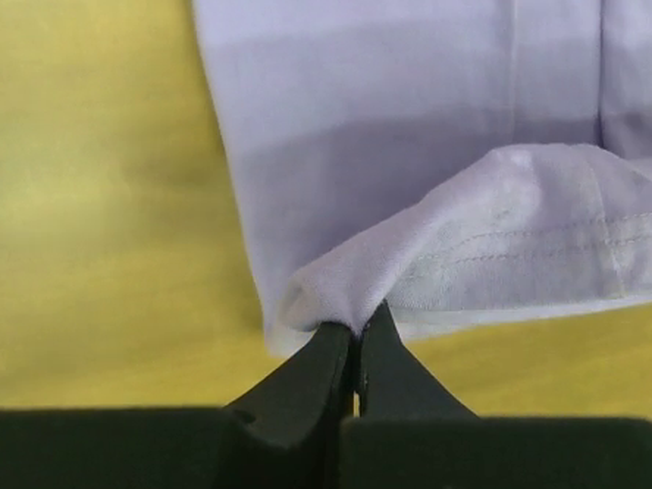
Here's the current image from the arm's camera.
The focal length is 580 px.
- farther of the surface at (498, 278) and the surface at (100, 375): the surface at (100, 375)
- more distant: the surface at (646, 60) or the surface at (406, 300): the surface at (646, 60)
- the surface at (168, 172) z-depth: 21.4 cm
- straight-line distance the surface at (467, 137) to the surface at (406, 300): 9.6 cm
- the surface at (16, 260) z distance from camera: 21.7 cm
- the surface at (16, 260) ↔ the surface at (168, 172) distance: 6.2 cm
